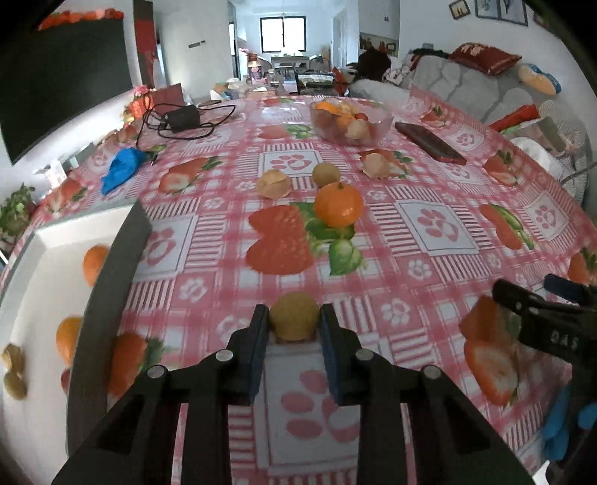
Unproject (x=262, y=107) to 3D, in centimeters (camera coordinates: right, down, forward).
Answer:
(-7.2, -34.4, 45.4)

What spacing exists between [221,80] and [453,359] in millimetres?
5042

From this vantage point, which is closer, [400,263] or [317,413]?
[317,413]

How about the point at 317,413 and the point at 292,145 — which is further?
the point at 292,145

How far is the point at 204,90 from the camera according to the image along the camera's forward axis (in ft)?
11.22

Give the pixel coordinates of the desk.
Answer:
[429,187]

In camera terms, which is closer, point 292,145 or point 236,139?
point 292,145

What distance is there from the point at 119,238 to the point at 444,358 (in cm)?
22.6

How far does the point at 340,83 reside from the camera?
1860mm

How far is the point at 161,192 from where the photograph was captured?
0.22m

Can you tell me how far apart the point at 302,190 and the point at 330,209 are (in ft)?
0.20

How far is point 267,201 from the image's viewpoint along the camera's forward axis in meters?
0.20

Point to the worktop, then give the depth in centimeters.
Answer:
(373,261), 15.3 centimeters

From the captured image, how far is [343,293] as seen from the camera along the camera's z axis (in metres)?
0.14

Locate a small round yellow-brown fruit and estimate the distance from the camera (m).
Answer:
(294, 315), 0.105 m

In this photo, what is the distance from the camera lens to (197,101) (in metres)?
3.51

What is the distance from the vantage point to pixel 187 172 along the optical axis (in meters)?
0.25

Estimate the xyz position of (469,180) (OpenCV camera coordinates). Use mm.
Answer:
(256, -107, 246)

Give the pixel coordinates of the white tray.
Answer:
(37,299)

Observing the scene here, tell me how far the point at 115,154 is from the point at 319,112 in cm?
41.1

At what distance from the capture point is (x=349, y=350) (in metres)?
0.08
